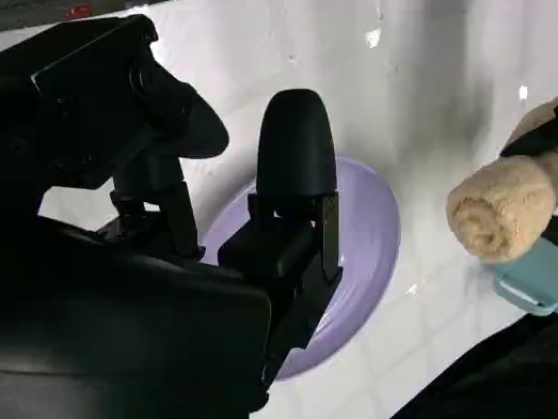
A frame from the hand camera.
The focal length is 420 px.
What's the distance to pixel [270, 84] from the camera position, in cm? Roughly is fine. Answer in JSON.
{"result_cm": 29}

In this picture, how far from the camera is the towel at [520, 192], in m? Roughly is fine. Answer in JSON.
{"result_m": 0.28}

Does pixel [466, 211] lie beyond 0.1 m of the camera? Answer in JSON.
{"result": true}

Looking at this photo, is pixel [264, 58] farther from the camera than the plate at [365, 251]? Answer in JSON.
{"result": false}

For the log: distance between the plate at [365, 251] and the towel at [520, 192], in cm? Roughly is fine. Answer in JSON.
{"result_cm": 15}

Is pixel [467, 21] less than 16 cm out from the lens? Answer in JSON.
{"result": false}

